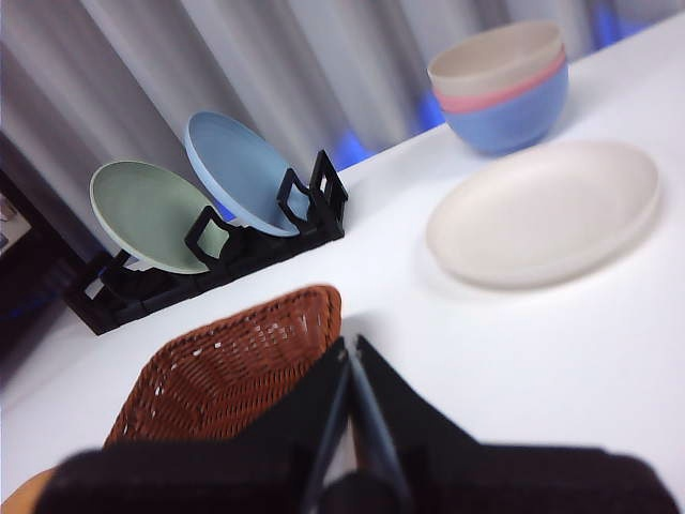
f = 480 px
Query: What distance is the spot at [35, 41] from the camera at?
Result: approximately 28.7 inches
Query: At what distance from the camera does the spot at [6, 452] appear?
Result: approximately 22.1 inches
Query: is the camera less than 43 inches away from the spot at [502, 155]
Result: yep
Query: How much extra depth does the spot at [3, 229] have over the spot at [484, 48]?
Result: approximately 8.8 inches
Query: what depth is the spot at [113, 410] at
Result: approximately 21.0 inches
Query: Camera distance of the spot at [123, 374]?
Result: approximately 23.3 inches
